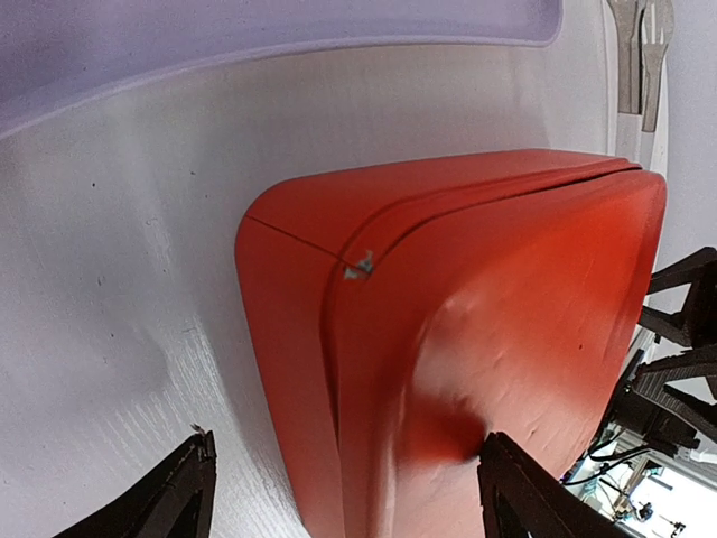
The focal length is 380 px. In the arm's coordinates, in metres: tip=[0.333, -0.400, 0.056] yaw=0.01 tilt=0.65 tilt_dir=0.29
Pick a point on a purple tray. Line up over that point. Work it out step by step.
Purple tray: at (68, 50)
Going straight down, the gripper lands at: (347, 459)
Gap right in the image ≈ -0.054 m
Gap up in the image ≈ 0.109 m
Image right, in the arm's axes = (cos(yaw), sin(yaw)) = (cos(0.01), sin(0.01)) = (1.000, 0.010)
Image up, in the arm's axes = (-sin(yaw), cos(yaw)) = (-0.010, 1.000)
Move = gap right × image right + gap up × image up = -0.054 × (1.000, 0.010) + 0.109 × (-0.010, 1.000) = (-0.055, 0.108) m
Goal = tip + move = (0.333, -0.400) + (-0.055, 0.108) = (0.278, -0.292) m
Length of the move = √((-0.055)² + 0.108²) = 0.121 m
Lined up already (within 0.02 m)? 0.121 ≥ 0.02, so no
